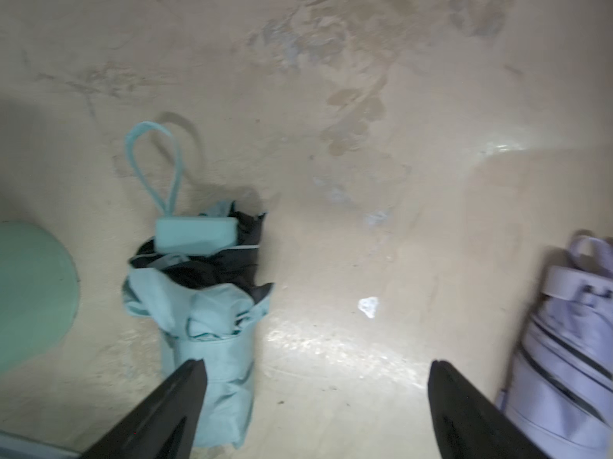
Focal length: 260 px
how wide the handle at (143, 126) is in inches? ~1.5 in
What depth would a depth sensor at the camera report for the handle at (143, 126) in inches? ~8.0 in
